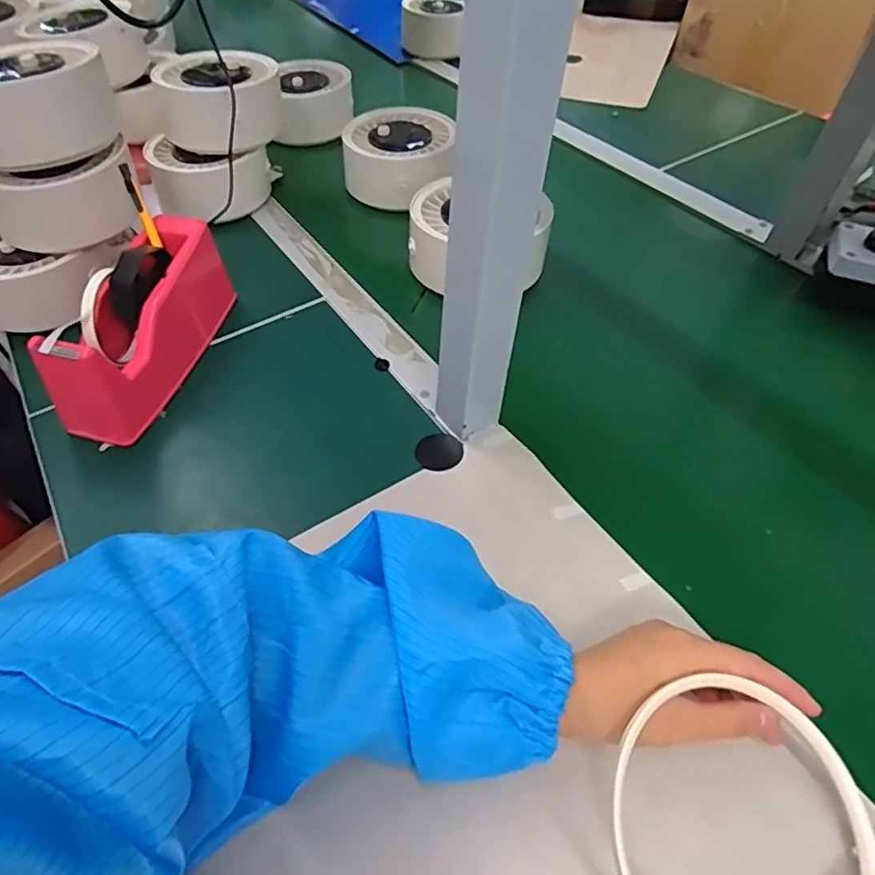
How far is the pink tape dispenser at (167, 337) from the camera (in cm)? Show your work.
Endpoints: (57, 414), (219, 252)
Real size ≈ 20.3 cm
Apparent size = √((219 - 57)² + (414 - 252)²) = 229 px
Focal length ≈ 600 px
Depth = focal length · real size / apparent size = 600 · 20.3 / 229 = 53.2 cm
